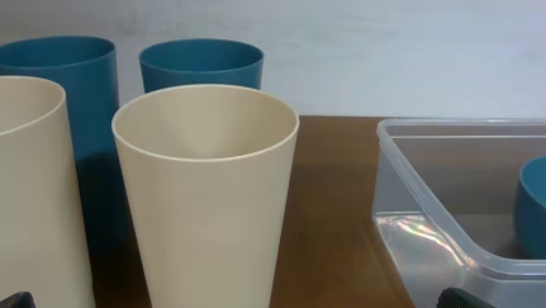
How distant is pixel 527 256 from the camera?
1.241 ft

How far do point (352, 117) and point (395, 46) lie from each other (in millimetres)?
117

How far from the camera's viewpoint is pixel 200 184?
0.17 meters

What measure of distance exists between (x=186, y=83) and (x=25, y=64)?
143mm

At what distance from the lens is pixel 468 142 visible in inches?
15.46

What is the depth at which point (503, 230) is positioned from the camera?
41.0 centimetres

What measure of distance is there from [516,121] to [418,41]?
0.25 metres

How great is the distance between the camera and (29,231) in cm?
20.5

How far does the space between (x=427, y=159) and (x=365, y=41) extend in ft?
0.87

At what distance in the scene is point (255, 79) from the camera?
11.32 inches

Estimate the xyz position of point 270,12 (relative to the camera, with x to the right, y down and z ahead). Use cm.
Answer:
(-0.5, -19.4, 57.1)

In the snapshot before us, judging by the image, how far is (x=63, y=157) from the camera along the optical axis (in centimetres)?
21.3

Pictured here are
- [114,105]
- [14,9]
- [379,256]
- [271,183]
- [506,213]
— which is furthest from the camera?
[14,9]

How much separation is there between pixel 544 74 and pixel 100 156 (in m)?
0.64

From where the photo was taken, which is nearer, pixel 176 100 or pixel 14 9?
pixel 176 100

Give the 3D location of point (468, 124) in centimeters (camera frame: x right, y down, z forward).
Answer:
(17.5, -2.6, 38.5)

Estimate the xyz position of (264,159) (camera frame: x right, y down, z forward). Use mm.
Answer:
(-4, 2, 174)

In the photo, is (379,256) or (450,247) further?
(379,256)

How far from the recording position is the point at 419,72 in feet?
2.06

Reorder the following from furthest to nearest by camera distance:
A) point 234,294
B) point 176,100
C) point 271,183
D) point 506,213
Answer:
point 506,213 > point 176,100 > point 234,294 > point 271,183

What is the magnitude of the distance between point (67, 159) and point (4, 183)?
1.47 inches

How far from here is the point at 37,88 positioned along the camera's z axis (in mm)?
239
